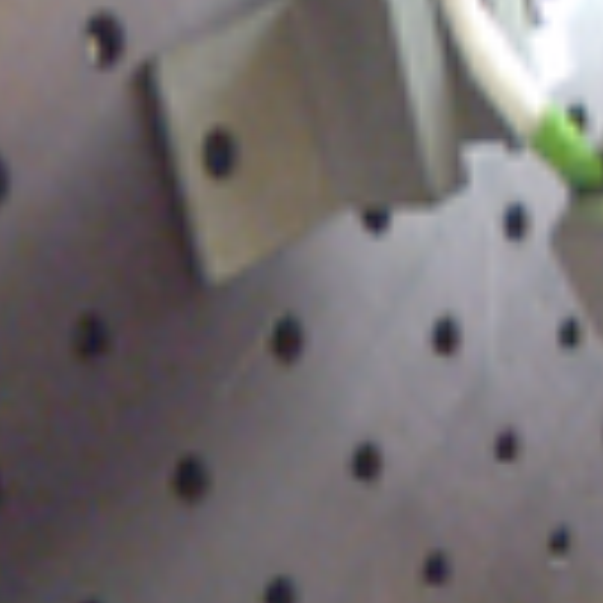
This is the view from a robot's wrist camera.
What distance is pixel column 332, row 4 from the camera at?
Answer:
14.5 cm
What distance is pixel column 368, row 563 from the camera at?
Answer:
17.3 cm
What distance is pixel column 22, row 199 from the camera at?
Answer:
13.7 cm
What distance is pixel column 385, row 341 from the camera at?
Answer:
17.2 cm
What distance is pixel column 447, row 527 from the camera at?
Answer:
18.2 cm
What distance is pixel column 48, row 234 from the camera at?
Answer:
14.0 cm
